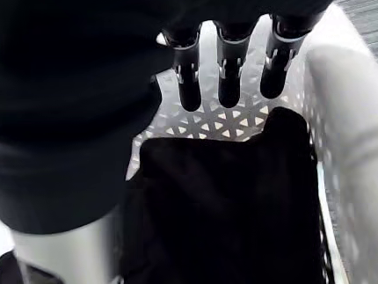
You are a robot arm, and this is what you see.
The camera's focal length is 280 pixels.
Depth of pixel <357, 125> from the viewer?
10.5 cm

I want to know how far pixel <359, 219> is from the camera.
9.4 cm

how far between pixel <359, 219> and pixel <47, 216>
9.7 cm

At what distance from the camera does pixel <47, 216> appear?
7.4 cm

